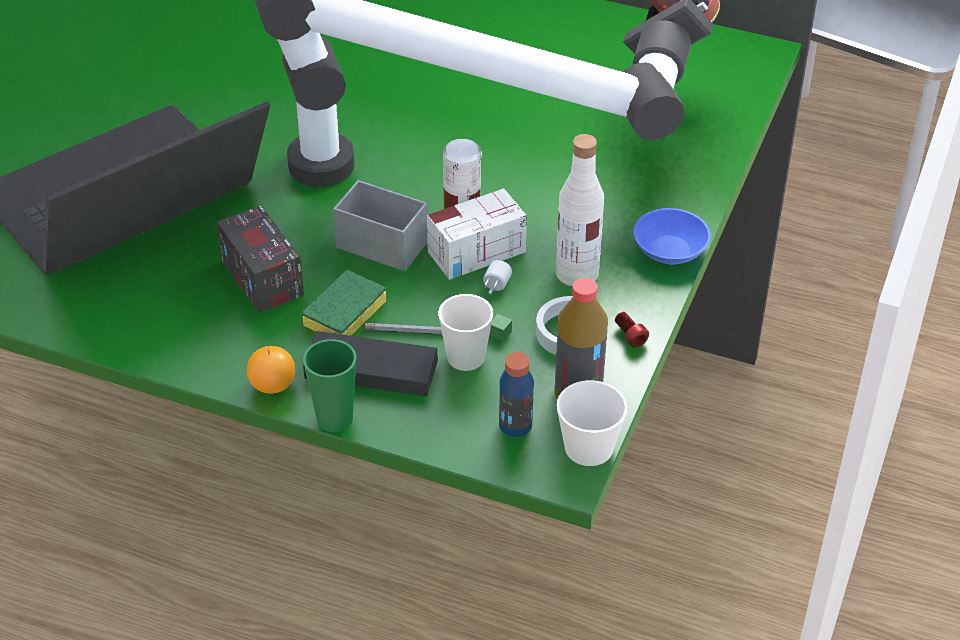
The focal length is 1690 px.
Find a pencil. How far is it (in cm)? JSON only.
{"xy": [402, 328], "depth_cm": 225.2}
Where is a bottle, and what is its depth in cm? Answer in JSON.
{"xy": [581, 338], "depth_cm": 207.0}
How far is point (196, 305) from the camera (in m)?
2.296
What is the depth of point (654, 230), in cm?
239.2
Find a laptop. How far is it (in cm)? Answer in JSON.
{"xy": [126, 186], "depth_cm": 224.6}
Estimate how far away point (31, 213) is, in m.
2.411
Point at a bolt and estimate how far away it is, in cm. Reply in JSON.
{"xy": [632, 330], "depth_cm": 222.2}
